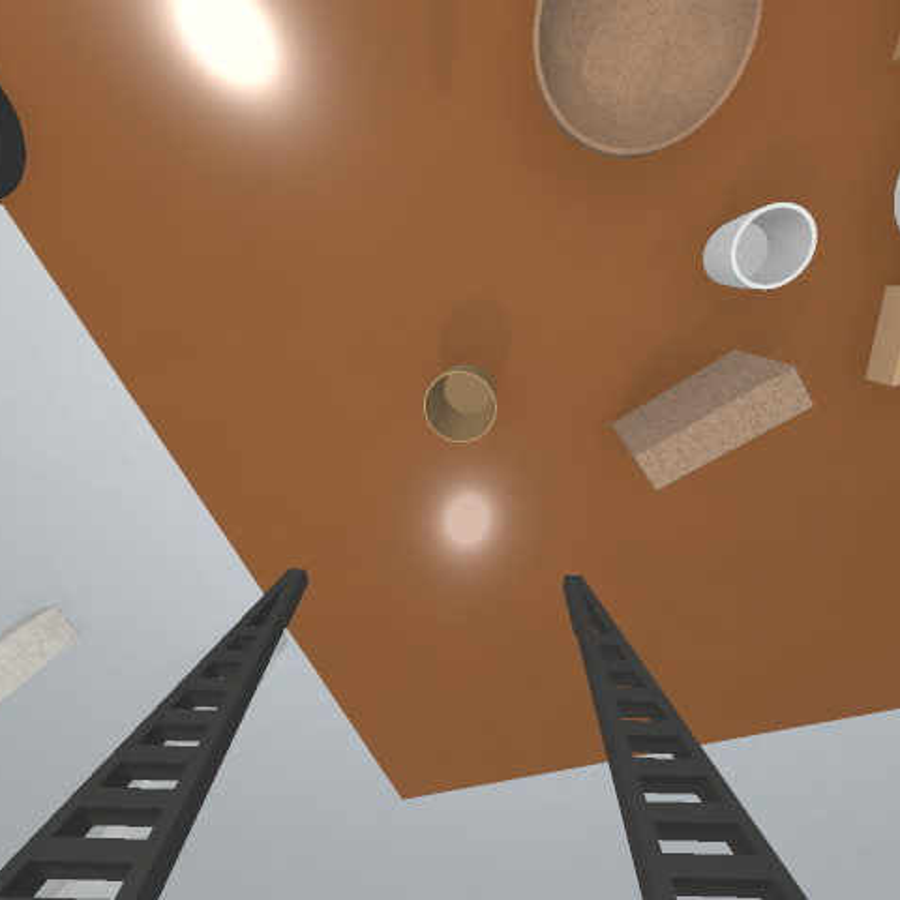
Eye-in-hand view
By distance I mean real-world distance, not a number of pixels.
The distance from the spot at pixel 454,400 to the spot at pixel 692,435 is 17 centimeters.
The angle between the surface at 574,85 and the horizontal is 29 degrees.
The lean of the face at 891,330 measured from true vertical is 0 degrees.
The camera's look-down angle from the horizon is 68 degrees.
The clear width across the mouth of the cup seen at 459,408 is 5 centimeters.
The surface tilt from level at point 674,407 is 90 degrees.
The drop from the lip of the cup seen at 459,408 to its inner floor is 5 centimeters.
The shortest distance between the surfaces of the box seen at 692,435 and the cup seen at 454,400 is 9 centimeters.
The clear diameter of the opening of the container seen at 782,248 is 4 centimeters.
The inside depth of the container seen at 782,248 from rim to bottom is 4 centimeters.
